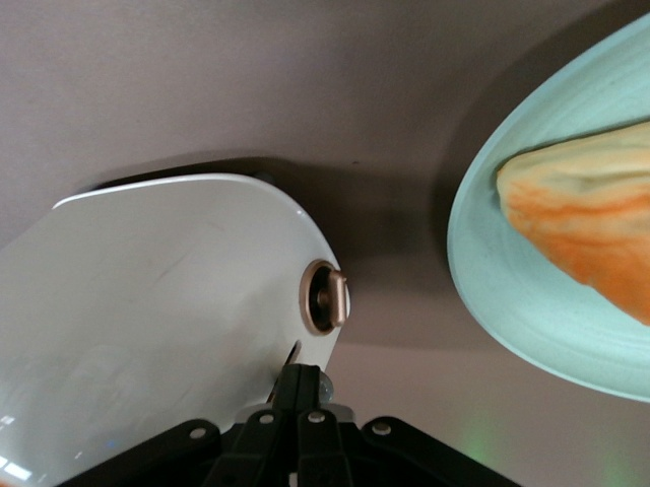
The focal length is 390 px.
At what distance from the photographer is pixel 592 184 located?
0.132 m

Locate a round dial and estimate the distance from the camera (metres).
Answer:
(325, 295), 0.201 metres

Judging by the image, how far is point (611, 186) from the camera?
0.129 meters

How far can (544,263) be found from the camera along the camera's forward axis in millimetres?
192

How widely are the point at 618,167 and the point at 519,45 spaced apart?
0.054 m

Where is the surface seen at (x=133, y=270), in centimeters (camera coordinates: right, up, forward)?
(-8.2, -1.1, 16.3)

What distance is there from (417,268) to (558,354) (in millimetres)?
87

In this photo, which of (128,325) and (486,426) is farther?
(486,426)

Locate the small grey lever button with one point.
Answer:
(325, 387)

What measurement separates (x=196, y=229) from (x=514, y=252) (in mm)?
152

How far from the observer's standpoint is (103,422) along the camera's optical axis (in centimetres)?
12.2

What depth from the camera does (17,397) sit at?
0.416 feet

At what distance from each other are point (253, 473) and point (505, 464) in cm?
37.3

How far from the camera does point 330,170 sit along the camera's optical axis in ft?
0.660

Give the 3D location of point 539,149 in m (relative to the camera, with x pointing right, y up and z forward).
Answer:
(0.081, 0.037, 0.150)

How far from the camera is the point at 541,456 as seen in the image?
331 millimetres

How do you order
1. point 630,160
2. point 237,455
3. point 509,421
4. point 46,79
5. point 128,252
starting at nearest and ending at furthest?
point 237,455
point 630,160
point 128,252
point 46,79
point 509,421

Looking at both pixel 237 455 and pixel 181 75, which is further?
pixel 181 75

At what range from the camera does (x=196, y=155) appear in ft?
0.739
